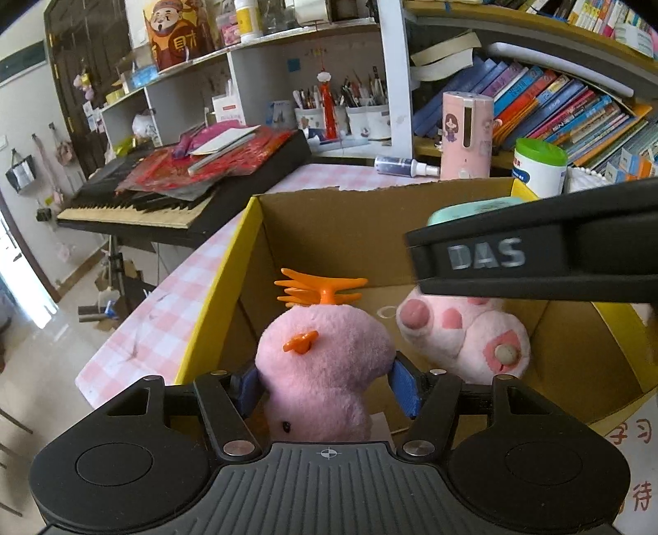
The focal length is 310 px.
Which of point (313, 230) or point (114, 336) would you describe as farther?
point (114, 336)

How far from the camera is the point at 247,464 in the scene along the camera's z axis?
0.054 meters

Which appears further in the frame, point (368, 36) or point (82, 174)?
point (82, 174)

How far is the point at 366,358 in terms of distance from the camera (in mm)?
119

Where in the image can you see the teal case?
[465, 208]

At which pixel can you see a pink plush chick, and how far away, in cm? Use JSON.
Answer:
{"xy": [321, 366], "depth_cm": 11.1}

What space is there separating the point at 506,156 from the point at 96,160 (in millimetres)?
2277

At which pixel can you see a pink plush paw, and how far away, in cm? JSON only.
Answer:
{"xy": [465, 333], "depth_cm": 18.8}

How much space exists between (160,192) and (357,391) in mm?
531

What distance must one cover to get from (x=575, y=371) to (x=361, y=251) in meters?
0.208

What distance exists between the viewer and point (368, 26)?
1.483ft

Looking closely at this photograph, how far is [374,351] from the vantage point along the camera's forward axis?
122 millimetres

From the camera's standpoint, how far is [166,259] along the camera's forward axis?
1.186 m

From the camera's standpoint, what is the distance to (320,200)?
0.809 feet

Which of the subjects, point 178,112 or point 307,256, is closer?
point 307,256

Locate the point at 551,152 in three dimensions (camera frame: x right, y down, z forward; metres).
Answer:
(0.334, -0.198, 0.343)

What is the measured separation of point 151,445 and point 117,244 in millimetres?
1283

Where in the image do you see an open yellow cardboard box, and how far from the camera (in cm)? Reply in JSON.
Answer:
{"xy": [222, 288], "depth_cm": 16.8}

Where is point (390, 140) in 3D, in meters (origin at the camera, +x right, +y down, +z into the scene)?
(0.143, -0.345, 0.676)

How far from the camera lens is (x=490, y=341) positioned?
0.582ft

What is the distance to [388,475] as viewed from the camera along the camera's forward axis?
51 mm
